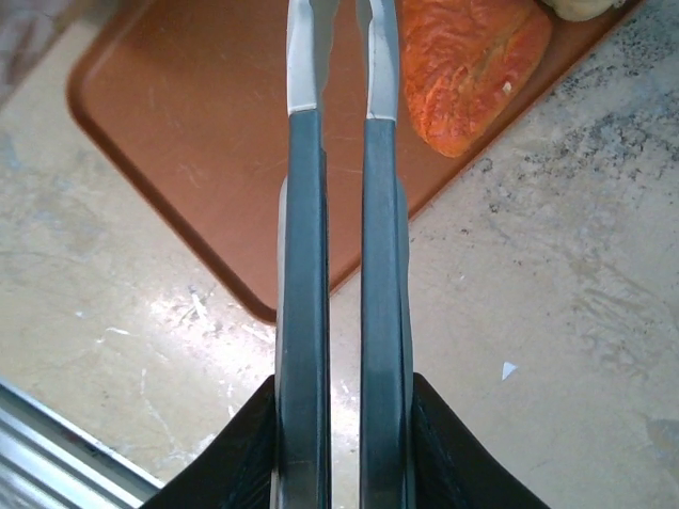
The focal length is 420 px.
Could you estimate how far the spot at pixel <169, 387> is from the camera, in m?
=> 0.348 m.
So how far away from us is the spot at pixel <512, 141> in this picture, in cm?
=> 29.5 cm.
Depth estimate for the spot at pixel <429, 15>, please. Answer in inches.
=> 10.0 in.
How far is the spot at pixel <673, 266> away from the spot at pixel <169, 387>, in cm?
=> 39.2 cm.
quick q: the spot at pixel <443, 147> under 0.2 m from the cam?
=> No.
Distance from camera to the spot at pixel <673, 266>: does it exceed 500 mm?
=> No.
